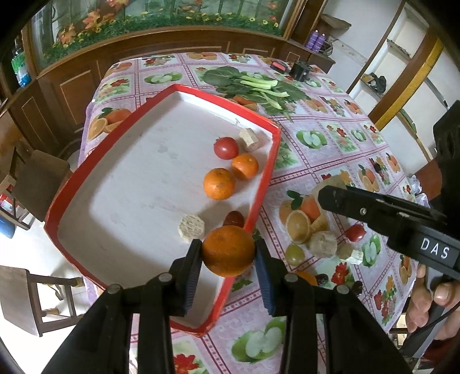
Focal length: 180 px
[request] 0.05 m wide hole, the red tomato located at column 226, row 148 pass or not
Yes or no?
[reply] yes
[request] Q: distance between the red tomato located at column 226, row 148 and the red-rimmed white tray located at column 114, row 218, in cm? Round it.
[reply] 15
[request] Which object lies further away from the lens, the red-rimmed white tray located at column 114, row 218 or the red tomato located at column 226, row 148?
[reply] red tomato
